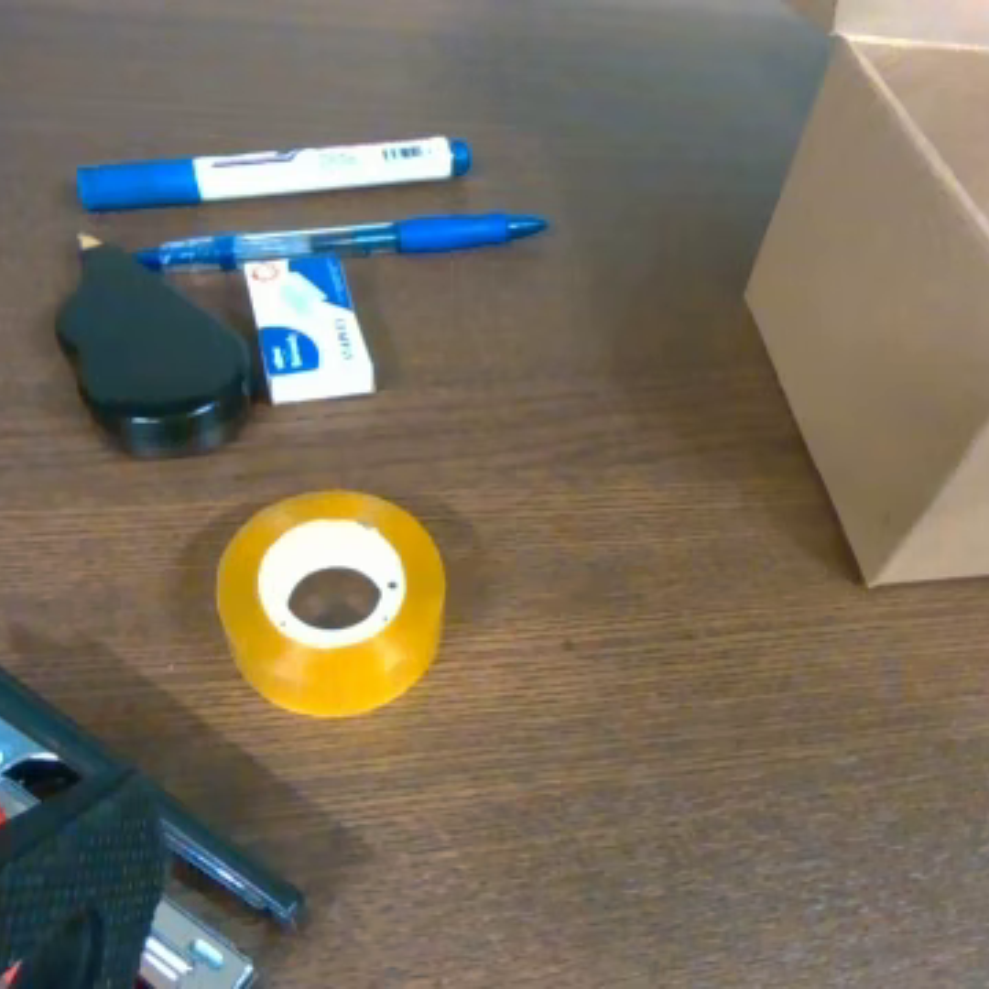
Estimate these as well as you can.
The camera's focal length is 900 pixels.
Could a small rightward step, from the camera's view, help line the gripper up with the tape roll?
no

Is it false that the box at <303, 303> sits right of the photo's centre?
yes

